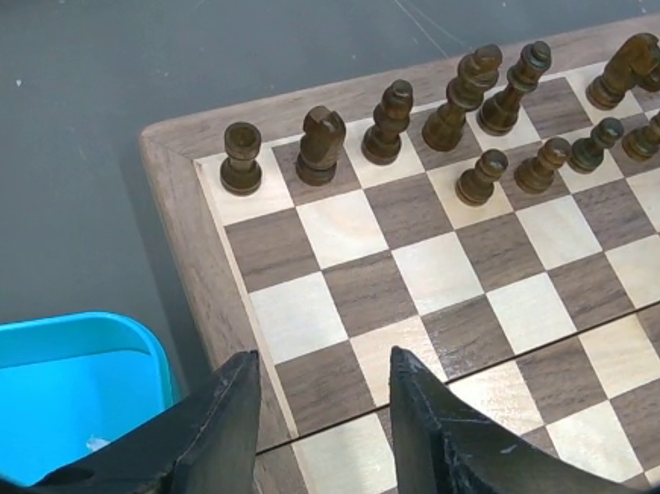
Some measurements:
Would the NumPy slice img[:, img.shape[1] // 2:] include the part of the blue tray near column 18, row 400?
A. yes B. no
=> B
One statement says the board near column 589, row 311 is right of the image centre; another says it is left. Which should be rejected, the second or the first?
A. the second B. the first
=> A
